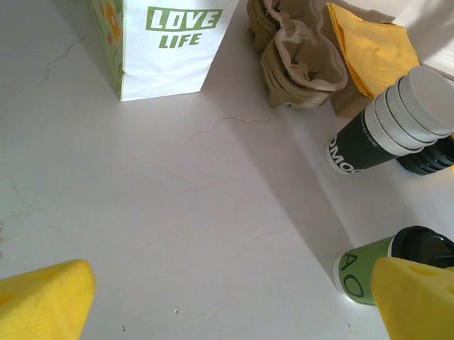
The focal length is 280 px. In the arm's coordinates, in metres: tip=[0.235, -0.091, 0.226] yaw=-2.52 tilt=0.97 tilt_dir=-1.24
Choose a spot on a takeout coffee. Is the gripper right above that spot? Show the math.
Takeout coffee: at (360, 270)
Spot straight below the gripper: (147, 295)
Offset right in the picture ~ 0.217 m
Offset up in the picture ~ 0.025 m
Picture right, in the arm's axes = (cos(yaw), sin(yaw)) = (cos(-2.52), sin(-2.52)) = (-0.813, -0.582)
Picture up, in the arm's axes = (-sin(yaw), cos(yaw)) = (0.582, -0.813)
Move = offset right * picture right + offset up * picture up = 0.217 * (-0.813, -0.582) + 0.025 * (0.582, -0.813) = (-0.162, -0.147) m
New position = tip + move = (0.235, -0.091) + (-0.162, -0.147) = (0.073, -0.238) m
Length of the move = sqrt((-0.162)**2 + (-0.147)**2) = 0.219 m
Lined up (within 0.02 m)? 0.219 >= 0.02, so no
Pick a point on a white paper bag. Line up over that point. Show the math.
White paper bag: at (170, 42)
Spot straight below the gripper: (147, 295)
Offset right in the picture ~ -0.018 m, ignoring height (the point only appears right of the landing spot because of the viewpoint)
Offset up in the picture ~ 0.228 m
Picture right, in the arm's axes = (cos(yaw), sin(yaw)) = (cos(-2.52), sin(-2.52)) = (-0.813, -0.582)
Picture up, in the arm's axes = (-sin(yaw), cos(yaw)) = (0.582, -0.813)
Move = offset right * picture right + offset up * picture up = -0.018 * (-0.813, -0.582) + 0.228 * (0.582, -0.813) = (0.147, -0.175) m
New position = tip + move = (0.235, -0.091) + (0.147, -0.175) = (0.382, -0.266) m
Length of the move = sqrt(0.147**2 + (-0.175)**2) = 0.229 m
Already lined up (within 0.02 m)? 0.229 >= 0.02, so no
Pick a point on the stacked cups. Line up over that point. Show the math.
Stacked cups: at (384, 131)
Spot straight below the gripper: (147, 295)
Offset right in the picture ~ 0.240 m
Offset up in the picture ~ 0.179 m
Picture right, in the arm's axes = (cos(yaw), sin(yaw)) = (cos(-2.52), sin(-2.52)) = (-0.813, -0.582)
Picture up, in the arm's axes = (-sin(yaw), cos(yaw)) = (0.582, -0.813)
Move = offset right * picture right + offset up * picture up = 0.240 * (-0.813, -0.582) + 0.179 * (0.582, -0.813) = (-0.091, -0.285) m
New position = tip + move = (0.235, -0.091) + (-0.091, -0.285) = (0.144, -0.376) m
Length of the move = sqrt((-0.091)**2 + (-0.285)**2) = 0.299 m
Already lined up (within 0.02 m)? 0.299 >= 0.02, so no
